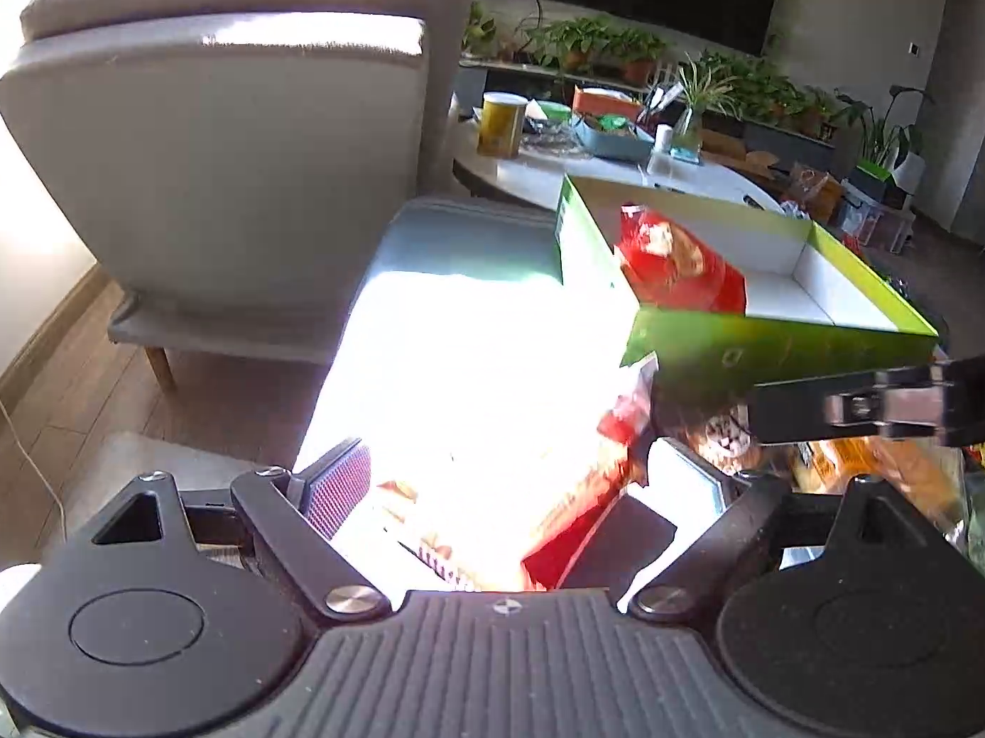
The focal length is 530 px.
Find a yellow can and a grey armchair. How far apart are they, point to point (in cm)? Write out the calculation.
Yellow can: at (502, 124), depth: about 94.0 cm
Grey armchair: at (223, 144), depth: about 48.1 cm
Difference in the image plane: about 34.1 cm
Depth difference = 94.0 - 48.1 = 45.9 cm
Straight-line distance = sqrt(difference in the image plane^2 + depth difference^2) = sqrt(34.1^2 + 45.9^2) = 57.2 cm
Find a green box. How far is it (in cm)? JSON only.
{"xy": [777, 346], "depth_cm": 28.3}
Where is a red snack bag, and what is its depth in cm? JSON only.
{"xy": [677, 265], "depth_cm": 30.1}
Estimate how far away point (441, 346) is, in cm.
32.0
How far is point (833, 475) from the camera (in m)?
0.231
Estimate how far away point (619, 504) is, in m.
0.224
